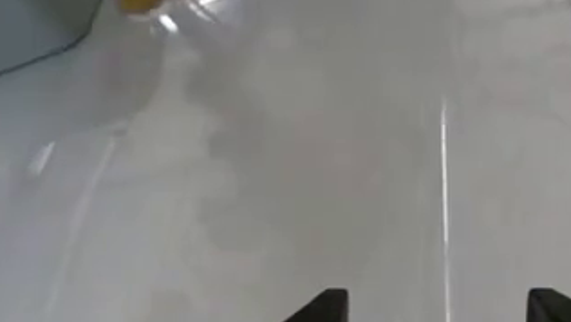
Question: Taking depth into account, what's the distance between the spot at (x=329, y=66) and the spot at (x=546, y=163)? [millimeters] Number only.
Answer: 155

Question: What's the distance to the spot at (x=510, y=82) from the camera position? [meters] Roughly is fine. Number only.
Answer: 0.29

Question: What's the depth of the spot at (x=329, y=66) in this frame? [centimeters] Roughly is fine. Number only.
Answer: 36

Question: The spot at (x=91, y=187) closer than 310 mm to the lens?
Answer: no

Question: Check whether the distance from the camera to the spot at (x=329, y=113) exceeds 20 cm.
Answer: yes

